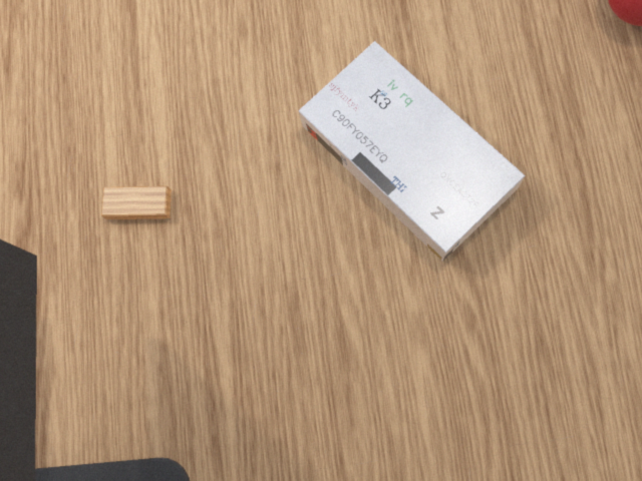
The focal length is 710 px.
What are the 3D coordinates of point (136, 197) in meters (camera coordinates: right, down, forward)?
(-0.161, -0.037, 0.623)

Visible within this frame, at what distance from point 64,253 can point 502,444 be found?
0.406m

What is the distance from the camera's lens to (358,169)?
1.945 feet

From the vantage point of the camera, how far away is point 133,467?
57.4 centimetres

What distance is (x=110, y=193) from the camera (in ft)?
2.055

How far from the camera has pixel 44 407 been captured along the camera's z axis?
60.2 cm

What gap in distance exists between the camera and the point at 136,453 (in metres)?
0.586

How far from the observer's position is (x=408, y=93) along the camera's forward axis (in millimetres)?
601

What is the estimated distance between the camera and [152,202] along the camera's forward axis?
621 mm

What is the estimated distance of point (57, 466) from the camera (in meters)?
0.585

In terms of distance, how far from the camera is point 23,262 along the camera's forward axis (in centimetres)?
50.4

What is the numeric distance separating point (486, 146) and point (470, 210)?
56 millimetres

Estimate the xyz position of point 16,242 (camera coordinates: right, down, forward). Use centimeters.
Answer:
(-27.2, 0.1, 63.8)

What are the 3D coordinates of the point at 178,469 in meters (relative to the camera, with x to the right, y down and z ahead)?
(-0.114, 0.183, 0.571)

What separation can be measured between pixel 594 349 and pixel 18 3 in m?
0.619

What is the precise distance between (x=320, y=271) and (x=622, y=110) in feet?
0.977
